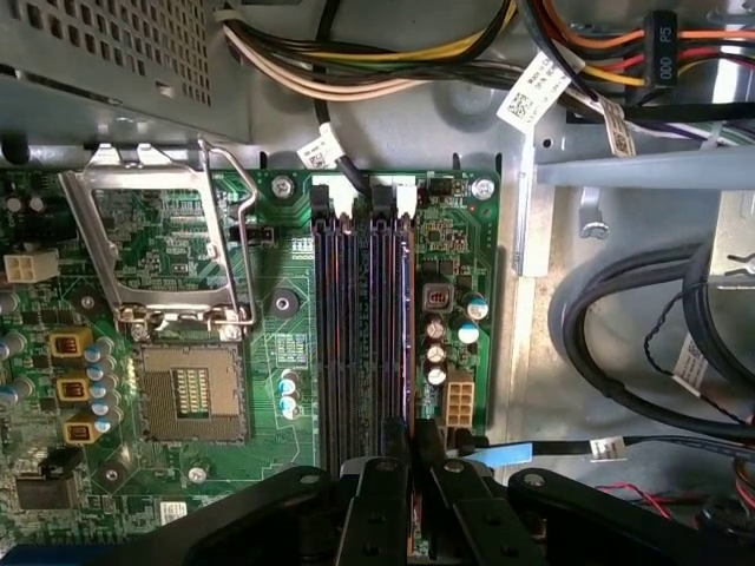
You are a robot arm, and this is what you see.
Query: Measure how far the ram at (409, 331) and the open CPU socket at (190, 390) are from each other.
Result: 3.6 inches
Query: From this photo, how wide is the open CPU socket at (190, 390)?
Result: 1.6 inches
